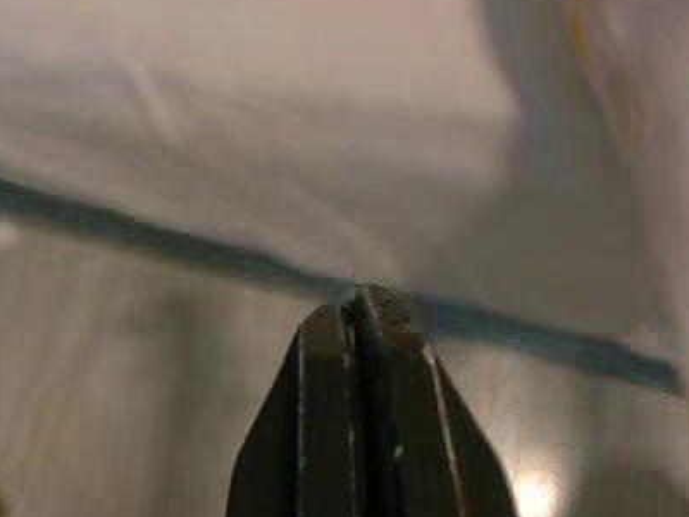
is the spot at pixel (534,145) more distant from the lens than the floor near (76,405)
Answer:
Nope.
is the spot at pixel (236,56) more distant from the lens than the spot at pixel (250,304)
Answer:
Nope.
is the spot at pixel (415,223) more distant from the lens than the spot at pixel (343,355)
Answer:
Yep.
